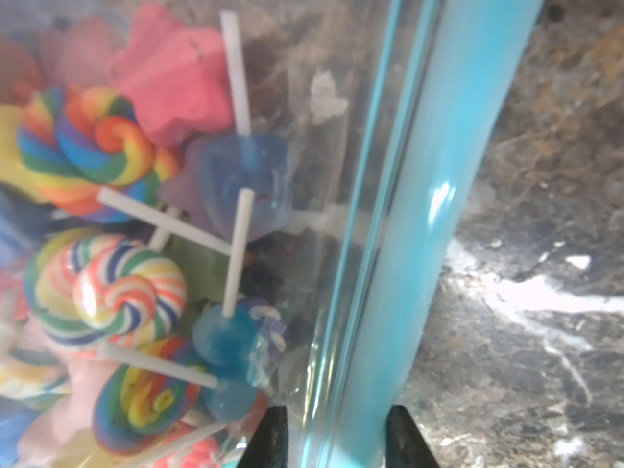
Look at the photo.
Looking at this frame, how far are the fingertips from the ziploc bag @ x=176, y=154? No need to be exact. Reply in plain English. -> Straight-line range from the fingertips to the ziploc bag @ x=176, y=154: 8 cm.
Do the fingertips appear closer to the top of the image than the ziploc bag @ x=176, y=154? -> No.
